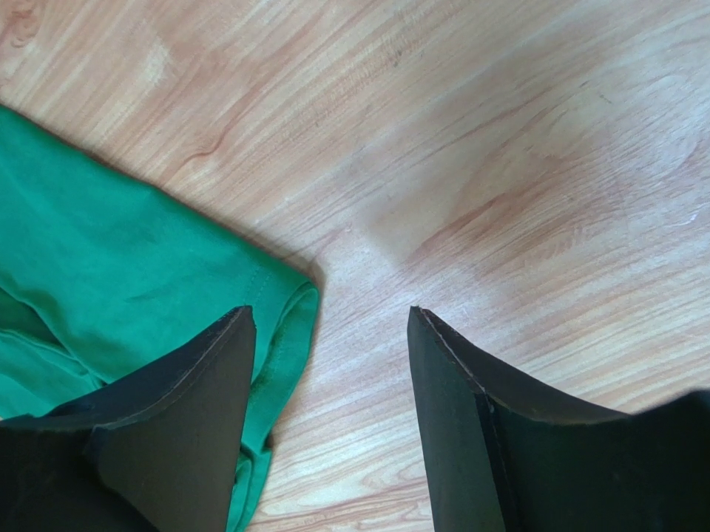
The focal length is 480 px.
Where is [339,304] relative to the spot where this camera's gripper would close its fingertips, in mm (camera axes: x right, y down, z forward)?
(1, 0, 59)

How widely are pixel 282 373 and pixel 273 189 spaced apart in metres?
0.086

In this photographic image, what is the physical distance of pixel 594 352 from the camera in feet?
0.573

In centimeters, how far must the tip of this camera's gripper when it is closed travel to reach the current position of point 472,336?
6.9

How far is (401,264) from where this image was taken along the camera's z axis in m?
0.192

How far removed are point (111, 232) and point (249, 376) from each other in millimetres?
147

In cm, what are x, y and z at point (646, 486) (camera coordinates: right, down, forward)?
(2.5, 1.9, 4.2)

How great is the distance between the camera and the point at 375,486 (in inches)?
9.12

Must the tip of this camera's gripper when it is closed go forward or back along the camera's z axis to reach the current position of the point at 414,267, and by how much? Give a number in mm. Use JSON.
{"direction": "forward", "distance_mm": 41}

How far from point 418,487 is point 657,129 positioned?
0.173 metres

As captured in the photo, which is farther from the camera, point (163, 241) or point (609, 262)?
point (163, 241)

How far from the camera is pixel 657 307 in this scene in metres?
0.163

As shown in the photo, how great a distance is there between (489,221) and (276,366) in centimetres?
11.8

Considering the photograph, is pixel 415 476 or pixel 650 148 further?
pixel 415 476

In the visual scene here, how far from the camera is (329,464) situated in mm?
238

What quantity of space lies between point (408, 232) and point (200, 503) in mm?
125

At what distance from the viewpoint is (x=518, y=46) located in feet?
0.509

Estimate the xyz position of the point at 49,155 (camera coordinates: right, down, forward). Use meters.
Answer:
(-0.162, -0.058, 0.242)

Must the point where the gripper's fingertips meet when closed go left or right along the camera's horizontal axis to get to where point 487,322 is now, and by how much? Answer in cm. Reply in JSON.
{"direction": "right", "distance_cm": 5.9}

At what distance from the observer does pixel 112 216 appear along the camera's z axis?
23.7 cm

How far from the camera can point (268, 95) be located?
0.630 ft

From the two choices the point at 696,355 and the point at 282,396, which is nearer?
the point at 696,355

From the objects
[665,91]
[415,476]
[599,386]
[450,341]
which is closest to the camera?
[450,341]

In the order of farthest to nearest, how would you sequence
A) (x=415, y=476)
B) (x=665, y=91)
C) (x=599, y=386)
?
1. (x=415, y=476)
2. (x=599, y=386)
3. (x=665, y=91)

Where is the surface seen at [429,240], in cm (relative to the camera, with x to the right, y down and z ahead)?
(2.8, -1.0, 18.5)

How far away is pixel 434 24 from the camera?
0.162 metres

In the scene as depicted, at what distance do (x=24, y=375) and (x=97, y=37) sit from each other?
0.226 metres
